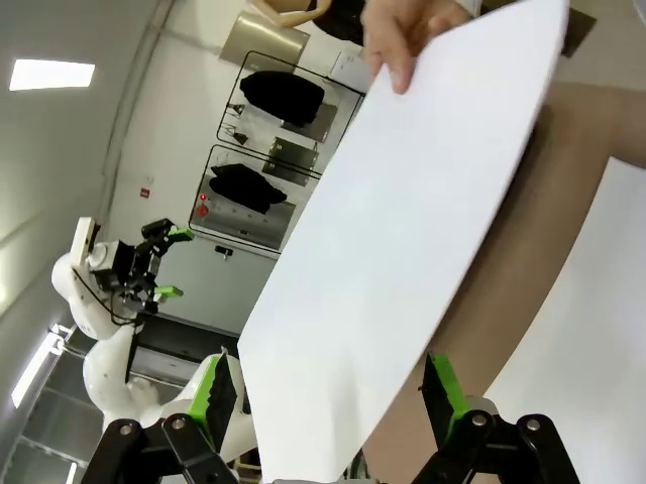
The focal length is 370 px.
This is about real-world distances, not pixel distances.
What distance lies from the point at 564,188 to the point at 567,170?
1.9cm

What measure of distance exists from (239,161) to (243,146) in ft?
0.60

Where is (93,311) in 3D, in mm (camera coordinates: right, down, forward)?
(-395, 101, 529)

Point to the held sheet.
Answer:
(404, 223)

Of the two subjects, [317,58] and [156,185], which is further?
[156,185]

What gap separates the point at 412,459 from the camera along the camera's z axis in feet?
1.34

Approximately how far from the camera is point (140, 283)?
1.627ft

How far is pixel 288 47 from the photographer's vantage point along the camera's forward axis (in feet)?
11.24

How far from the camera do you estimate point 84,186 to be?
3083 mm

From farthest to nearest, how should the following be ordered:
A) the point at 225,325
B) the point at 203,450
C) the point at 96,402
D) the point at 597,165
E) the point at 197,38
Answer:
the point at 225,325 > the point at 197,38 > the point at 96,402 > the point at 597,165 > the point at 203,450

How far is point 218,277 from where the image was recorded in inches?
177.77

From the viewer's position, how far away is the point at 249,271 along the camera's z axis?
4.52 meters

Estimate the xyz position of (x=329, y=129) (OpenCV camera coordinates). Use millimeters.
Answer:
(53, -1371, 3930)

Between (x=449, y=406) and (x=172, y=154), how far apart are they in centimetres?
427.6

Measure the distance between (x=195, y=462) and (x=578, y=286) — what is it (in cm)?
32.4

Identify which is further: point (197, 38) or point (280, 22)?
point (197, 38)

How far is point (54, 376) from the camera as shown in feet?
8.97

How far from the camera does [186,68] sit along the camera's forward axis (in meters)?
3.41
